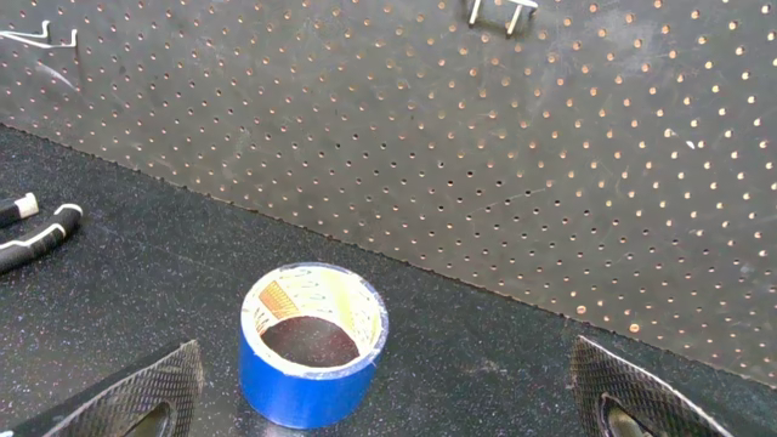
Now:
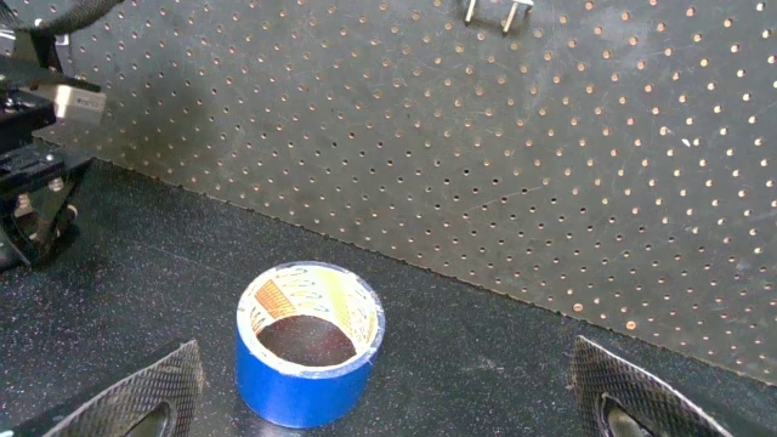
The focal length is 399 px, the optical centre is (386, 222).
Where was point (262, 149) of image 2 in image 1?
[266, 151]
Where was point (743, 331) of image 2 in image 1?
[748, 335]
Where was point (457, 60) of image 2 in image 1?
[461, 62]
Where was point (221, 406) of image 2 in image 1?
[225, 406]
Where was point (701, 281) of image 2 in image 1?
[705, 283]
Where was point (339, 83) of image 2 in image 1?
[343, 84]
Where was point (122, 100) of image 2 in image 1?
[127, 101]
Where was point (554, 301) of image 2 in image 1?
[557, 303]
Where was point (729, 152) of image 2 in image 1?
[733, 154]
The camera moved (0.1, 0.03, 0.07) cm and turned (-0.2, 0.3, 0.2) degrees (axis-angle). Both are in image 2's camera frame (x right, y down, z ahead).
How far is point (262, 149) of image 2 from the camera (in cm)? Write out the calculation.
Match in image 1: (266, 151)
Lens distortion: small
Corrected for the turn = (266, 151) rotated by (0.2, -0.3, -0.2) degrees = (263, 150)
Disparity in x = 263 - 262 = 1 px, too small to triangulate
Estimated depth ~ 36.3 cm
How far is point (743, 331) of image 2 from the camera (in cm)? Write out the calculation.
Match in image 1: (748, 335)
Lens distortion: small
Corrected for the turn = (748, 335) rotated by (0.2, -0.3, -0.2) degrees = (744, 332)
Disparity in x = 744 - 743 = 1 px, too small to triangulate
Estimated depth ~ 35.1 cm
